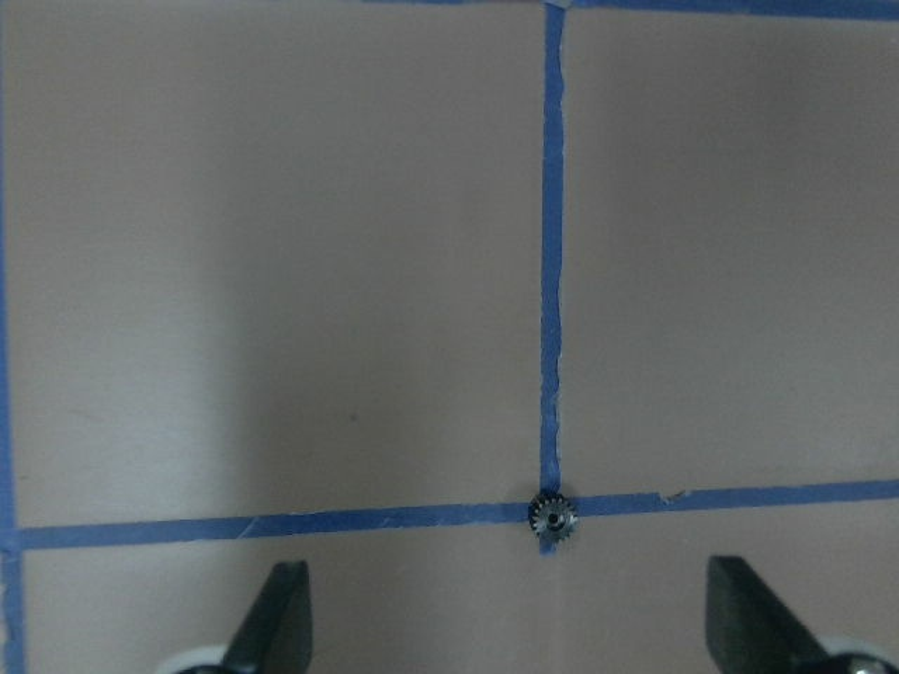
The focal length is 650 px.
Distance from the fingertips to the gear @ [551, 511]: 16 centimetres.
